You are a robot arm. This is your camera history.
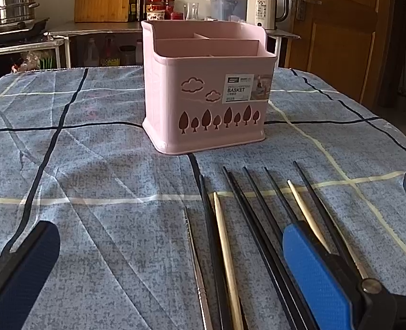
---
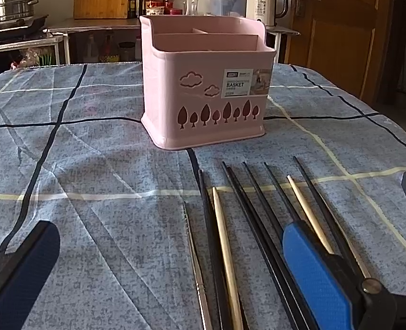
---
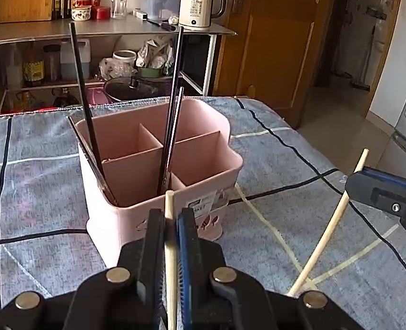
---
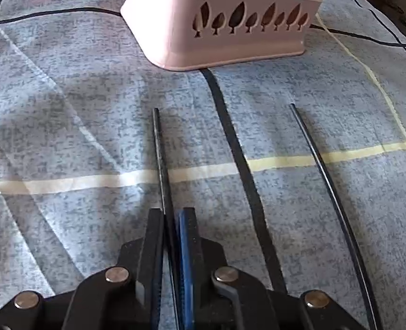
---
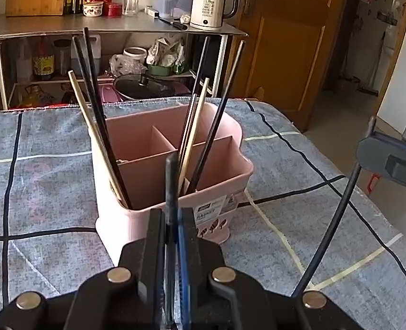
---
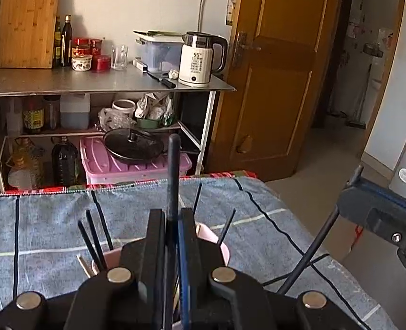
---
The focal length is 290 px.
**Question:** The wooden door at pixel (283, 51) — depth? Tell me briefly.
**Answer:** 151.9 centimeters or so.

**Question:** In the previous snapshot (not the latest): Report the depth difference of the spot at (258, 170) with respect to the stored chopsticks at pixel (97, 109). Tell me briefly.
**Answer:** That's about 26.7 centimeters.

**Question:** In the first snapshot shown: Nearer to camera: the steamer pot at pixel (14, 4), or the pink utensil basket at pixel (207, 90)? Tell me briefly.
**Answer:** The pink utensil basket is closest.

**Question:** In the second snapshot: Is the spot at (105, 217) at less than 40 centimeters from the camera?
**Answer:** Yes.

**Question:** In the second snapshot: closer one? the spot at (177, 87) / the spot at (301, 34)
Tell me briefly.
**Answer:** The spot at (177, 87).

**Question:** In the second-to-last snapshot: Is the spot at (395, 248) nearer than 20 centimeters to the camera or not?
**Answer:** No.

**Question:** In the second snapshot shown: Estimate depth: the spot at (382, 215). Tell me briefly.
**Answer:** Maybe 24.8 centimeters.

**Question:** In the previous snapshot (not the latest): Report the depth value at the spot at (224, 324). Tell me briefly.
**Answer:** Roughly 6.9 centimeters.

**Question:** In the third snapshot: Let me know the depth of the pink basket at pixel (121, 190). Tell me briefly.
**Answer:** It's 26.2 centimeters away.

